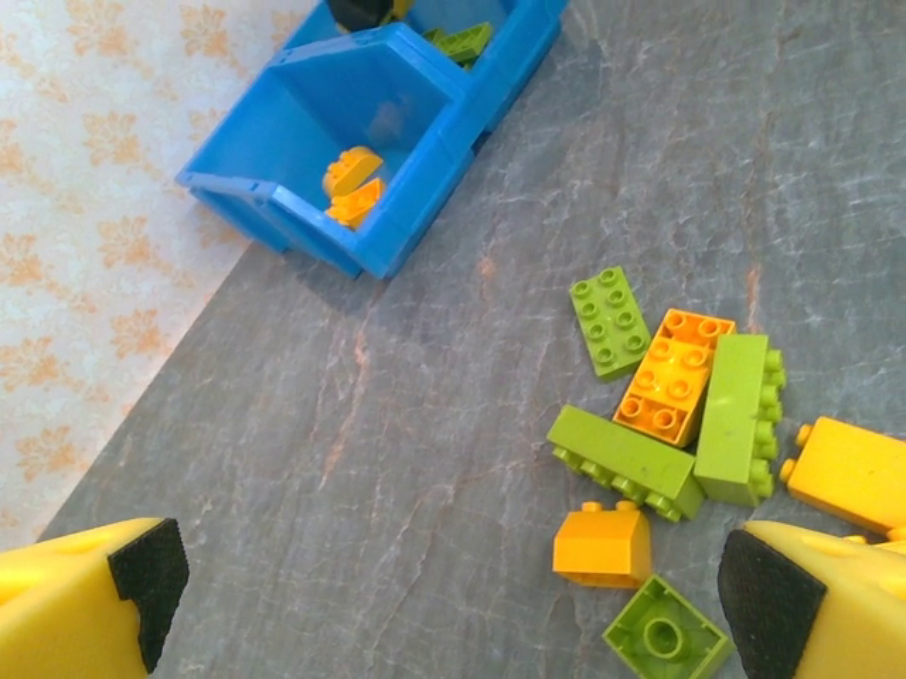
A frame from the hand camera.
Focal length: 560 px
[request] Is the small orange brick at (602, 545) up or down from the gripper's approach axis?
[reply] down
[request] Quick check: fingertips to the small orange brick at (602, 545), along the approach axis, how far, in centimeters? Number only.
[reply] 9.4
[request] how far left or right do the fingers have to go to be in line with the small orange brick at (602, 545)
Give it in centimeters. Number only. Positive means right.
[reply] +5.9
